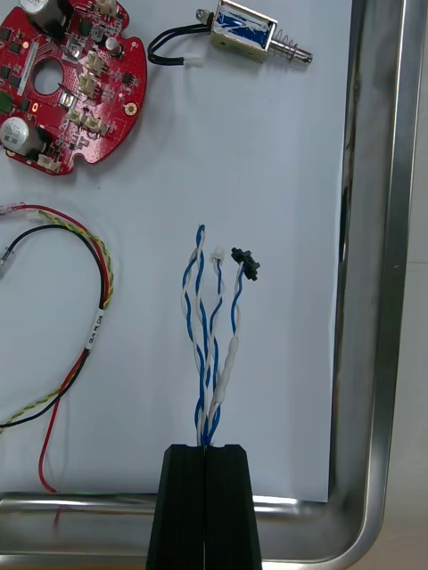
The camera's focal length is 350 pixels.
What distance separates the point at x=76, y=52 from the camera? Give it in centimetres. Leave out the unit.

17.4

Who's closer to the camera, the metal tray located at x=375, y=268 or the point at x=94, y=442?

metal tray located at x=375, y=268

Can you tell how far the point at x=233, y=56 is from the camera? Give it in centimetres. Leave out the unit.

18.3

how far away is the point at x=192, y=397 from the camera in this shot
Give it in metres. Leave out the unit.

0.206

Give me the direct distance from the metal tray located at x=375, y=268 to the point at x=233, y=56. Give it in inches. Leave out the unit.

5.2

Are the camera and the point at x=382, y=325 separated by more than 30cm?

No.

